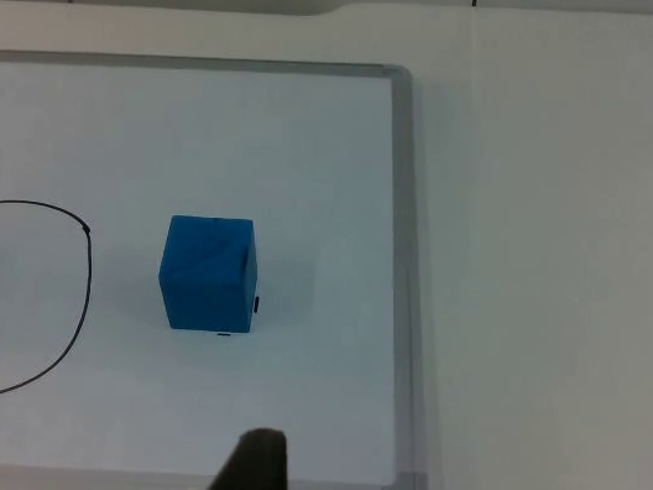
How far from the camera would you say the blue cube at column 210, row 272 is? ~0.426 m
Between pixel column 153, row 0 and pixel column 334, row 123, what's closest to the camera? pixel column 334, row 123
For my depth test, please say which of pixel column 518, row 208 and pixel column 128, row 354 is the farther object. pixel column 518, row 208
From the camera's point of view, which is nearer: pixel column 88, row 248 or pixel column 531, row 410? pixel column 531, row 410
